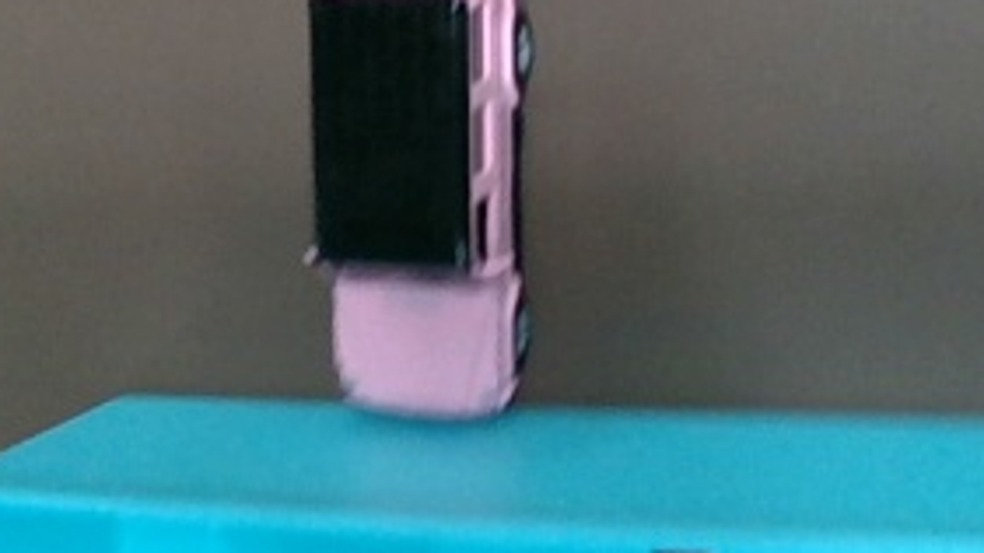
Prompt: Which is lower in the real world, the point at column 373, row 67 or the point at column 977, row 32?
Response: the point at column 977, row 32

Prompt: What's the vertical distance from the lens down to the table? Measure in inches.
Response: 14.7in

